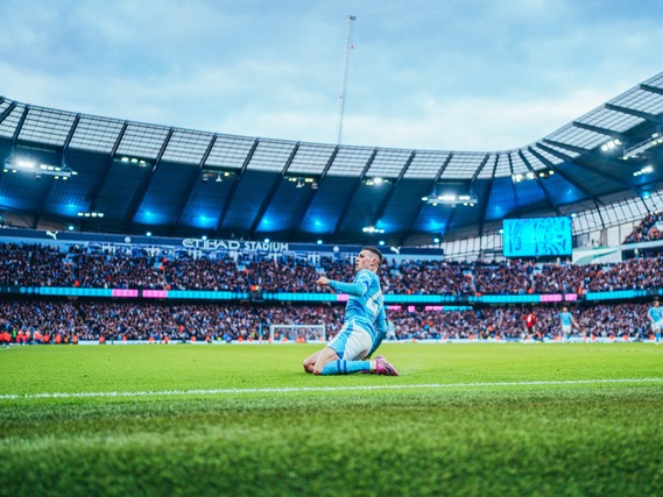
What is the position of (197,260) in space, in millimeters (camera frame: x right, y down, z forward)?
(-12744, 1108, 53515)

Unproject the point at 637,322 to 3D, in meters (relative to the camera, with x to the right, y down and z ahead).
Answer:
(25.20, 6.13, 45.51)

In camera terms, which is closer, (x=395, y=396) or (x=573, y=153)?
(x=395, y=396)

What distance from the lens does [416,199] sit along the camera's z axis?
59144 mm

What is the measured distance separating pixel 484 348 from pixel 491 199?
36.5 metres

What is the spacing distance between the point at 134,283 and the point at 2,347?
823 inches

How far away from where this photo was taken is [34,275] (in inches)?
1792

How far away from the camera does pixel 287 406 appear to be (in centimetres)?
405

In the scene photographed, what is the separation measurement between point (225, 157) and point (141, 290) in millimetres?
13663

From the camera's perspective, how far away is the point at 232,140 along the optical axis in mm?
47771

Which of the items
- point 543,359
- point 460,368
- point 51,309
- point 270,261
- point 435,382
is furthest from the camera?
point 270,261

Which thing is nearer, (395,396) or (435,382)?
(395,396)

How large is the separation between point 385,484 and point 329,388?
3949 mm

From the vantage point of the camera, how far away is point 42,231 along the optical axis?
50588mm

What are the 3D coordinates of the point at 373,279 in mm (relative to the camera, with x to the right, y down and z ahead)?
(581, 435, 7720)

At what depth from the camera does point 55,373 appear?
9461mm

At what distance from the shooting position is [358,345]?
7783 millimetres

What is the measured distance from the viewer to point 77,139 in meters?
45.3

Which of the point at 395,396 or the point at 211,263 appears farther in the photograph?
the point at 211,263

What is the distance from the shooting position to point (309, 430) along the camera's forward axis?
2743 mm

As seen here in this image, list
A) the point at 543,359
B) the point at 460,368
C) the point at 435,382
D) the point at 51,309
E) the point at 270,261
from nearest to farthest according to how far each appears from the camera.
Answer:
the point at 435,382, the point at 460,368, the point at 543,359, the point at 51,309, the point at 270,261

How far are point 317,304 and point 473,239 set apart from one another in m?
22.5

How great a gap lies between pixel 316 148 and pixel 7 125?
24230 millimetres
